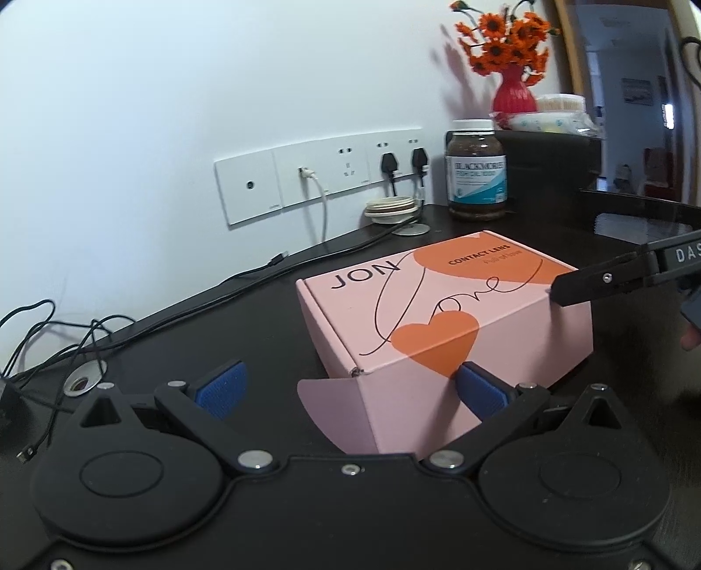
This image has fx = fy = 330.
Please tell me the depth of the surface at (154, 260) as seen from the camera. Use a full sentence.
Measured from the camera, the surface at (154, 260) is 36.8 centimeters away.
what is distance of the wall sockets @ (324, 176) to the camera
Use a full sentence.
The distance from the camera to the wall sockets @ (324, 176) is 49.5 centimeters.
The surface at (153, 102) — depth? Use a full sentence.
The surface at (153, 102) has a depth from the camera of 31.2 centimeters.
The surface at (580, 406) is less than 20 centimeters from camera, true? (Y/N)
Y
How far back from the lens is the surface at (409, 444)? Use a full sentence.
The range from the camera to the surface at (409, 444) is 14.3 centimeters.
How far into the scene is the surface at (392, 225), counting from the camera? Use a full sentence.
The z-distance from the camera to the surface at (392, 225) is 53.9 centimeters.
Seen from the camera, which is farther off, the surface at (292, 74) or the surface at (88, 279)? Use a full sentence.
Between the surface at (292, 74) and the surface at (88, 279), the more distant from the lens is the surface at (292, 74).
